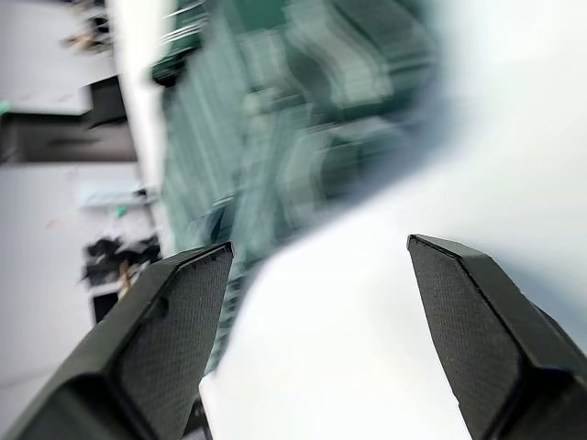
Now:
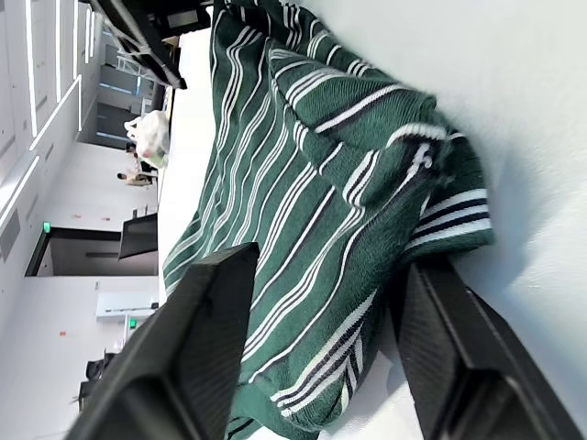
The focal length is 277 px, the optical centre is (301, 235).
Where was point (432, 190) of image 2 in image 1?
moved
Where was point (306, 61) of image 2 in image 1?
out of view
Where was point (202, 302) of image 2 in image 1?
on the gripper
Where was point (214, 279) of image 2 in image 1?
on the gripper
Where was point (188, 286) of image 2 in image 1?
on the gripper
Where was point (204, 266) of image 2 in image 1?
on the gripper
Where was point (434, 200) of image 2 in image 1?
moved
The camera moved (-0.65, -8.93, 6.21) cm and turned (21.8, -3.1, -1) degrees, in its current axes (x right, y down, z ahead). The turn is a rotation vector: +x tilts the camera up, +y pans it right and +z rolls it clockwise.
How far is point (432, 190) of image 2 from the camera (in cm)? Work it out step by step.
Same point in image 1: it moved, so can't triangulate
Depth by eye ~ 7.0 cm
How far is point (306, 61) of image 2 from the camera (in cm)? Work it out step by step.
Same point in image 1: out of view, so can't triangulate
Depth by eye ~ 12.5 cm
